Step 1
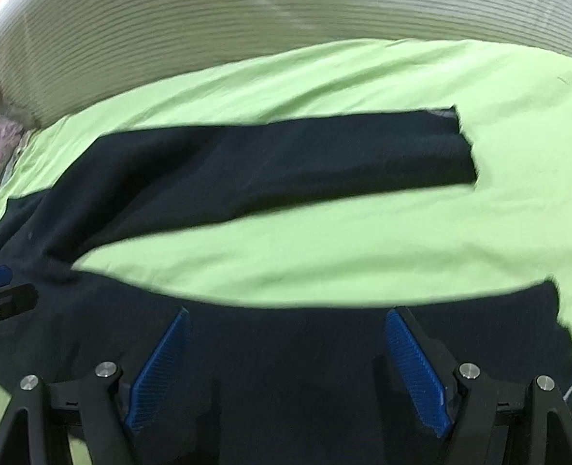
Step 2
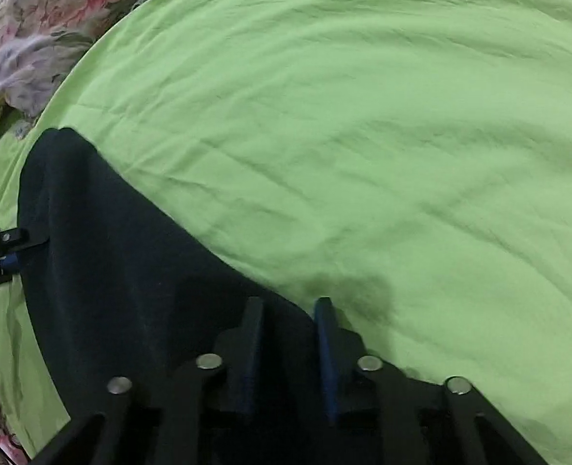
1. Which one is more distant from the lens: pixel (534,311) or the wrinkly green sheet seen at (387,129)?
the wrinkly green sheet seen at (387,129)
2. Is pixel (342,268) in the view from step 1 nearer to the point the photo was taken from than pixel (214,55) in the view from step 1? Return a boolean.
true
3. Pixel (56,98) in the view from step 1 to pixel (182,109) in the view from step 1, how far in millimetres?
around 331 millimeters
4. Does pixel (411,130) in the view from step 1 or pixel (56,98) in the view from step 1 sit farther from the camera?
pixel (56,98) in the view from step 1
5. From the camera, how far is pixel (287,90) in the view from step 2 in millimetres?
around 150 millimeters
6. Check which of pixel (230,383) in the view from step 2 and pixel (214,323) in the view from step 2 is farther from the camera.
pixel (214,323) in the view from step 2
